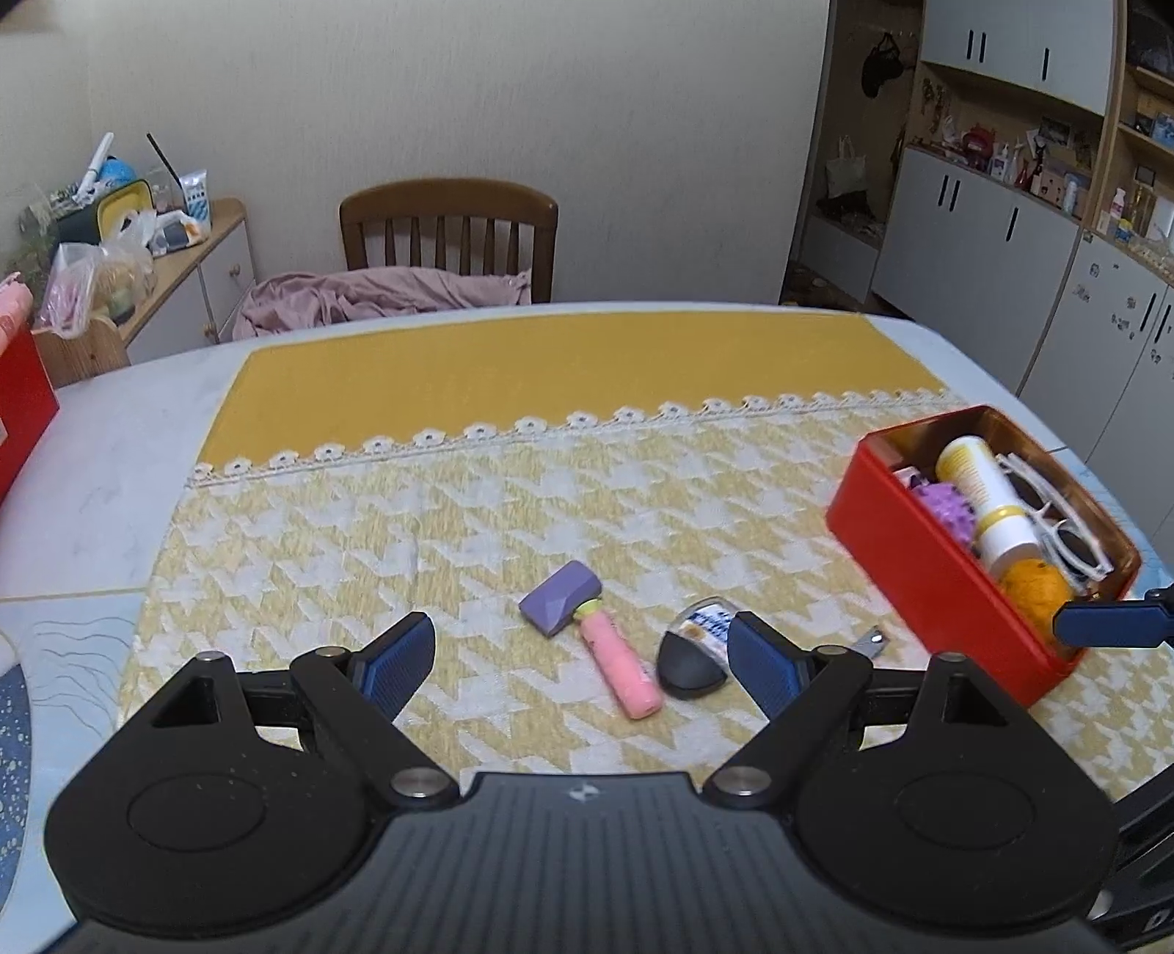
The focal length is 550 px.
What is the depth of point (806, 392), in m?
0.436
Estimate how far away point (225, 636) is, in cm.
23.3
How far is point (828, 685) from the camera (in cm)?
8.5
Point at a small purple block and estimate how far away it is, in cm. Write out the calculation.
Position in the image: (552, 604)
Opposite edges: (531, 623), (591, 571)
Apparent size = sqrt((591 - 531)^2 + (623 - 571)^2) = 79 px
True size ≈ 3.8 cm
Depth = focal length * true size / apparent size = 550 * 3.8 / 79 = 26.5 cm
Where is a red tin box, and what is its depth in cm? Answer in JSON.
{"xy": [943, 594], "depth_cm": 23.7}
